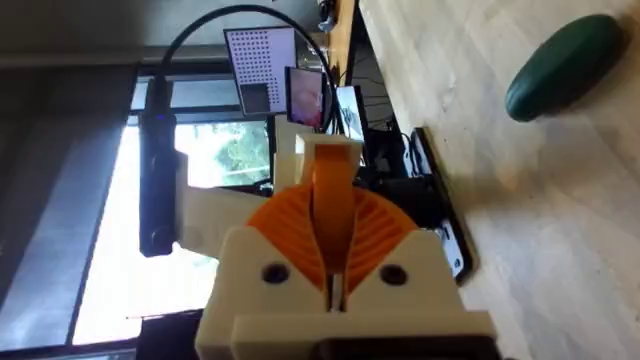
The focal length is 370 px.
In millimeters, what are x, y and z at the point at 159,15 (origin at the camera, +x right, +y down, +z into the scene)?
(-1811, -1754, 4013)

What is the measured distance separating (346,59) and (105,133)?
2989 millimetres

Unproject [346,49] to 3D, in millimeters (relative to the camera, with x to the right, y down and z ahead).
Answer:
(118, -667, 1943)

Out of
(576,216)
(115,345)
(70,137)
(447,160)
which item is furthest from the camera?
(70,137)

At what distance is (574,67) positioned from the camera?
0.701 ft

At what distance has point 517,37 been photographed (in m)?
0.30

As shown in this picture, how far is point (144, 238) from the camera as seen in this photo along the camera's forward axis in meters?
0.33

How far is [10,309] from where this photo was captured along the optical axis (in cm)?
269.6

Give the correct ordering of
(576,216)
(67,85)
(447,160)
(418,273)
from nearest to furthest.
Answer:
(418,273), (576,216), (447,160), (67,85)

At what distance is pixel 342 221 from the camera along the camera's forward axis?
14.0cm

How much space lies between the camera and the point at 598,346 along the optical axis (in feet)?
0.76

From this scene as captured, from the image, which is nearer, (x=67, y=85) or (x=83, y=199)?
(x=83, y=199)

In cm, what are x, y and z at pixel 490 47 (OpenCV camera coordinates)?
(15.4, -11.9, 34.0)

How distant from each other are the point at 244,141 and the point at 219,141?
0.994ft

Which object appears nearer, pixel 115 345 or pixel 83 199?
pixel 115 345

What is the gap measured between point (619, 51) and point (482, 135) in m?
0.15

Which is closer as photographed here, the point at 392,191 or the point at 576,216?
the point at 576,216

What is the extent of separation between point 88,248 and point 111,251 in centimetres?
18.5

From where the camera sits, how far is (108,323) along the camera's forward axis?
271.9 cm

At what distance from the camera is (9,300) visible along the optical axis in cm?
273.3

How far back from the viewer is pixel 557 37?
0.720ft

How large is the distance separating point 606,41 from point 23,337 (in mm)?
3538

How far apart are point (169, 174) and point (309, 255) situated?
25.0 cm
